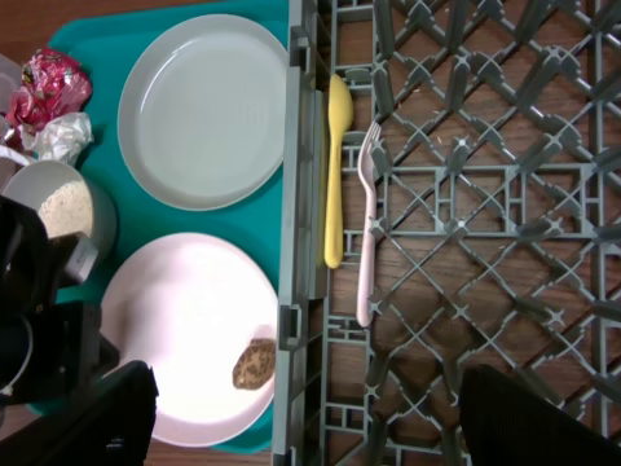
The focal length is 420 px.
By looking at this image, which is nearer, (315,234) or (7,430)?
(315,234)

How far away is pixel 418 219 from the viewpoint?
0.34m

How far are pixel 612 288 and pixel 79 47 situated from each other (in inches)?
21.60

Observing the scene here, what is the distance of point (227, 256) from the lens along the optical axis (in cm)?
38.7

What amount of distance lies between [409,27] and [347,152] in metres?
0.12

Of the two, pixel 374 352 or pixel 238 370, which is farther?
pixel 238 370

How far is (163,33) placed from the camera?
400 mm

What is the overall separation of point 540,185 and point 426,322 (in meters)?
0.14

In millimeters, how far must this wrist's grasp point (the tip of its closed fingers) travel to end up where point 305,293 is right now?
208

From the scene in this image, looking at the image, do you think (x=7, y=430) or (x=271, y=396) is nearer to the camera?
(x=271, y=396)

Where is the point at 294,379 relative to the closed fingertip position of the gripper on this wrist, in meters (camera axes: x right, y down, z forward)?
(-0.010, 0.063, 0.184)

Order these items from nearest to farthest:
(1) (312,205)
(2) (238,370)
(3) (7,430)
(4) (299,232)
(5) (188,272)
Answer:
(4) (299,232)
(1) (312,205)
(2) (238,370)
(5) (188,272)
(3) (7,430)

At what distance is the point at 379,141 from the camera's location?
32.5 cm

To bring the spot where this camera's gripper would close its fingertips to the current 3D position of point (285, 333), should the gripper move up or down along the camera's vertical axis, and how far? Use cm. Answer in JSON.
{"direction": "down", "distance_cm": 3.1}

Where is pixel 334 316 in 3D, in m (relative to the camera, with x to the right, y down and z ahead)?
(0.020, 0.069, 0.350)

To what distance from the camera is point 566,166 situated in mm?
314

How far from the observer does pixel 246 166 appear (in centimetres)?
39.1

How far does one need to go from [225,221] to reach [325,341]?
5.63 inches

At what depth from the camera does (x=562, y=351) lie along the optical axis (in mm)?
303

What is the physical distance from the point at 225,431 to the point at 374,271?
0.19 meters

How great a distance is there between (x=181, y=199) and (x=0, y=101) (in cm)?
23.5

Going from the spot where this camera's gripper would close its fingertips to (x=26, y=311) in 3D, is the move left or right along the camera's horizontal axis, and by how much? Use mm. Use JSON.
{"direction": "left", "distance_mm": 188}

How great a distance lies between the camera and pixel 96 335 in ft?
1.02

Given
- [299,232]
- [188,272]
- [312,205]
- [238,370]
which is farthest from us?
[188,272]

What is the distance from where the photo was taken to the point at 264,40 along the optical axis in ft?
1.27

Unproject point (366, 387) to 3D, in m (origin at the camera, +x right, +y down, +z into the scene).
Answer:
(0.045, 0.123, 0.335)

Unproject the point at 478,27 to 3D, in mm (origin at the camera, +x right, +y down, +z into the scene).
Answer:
(138, -169, 343)
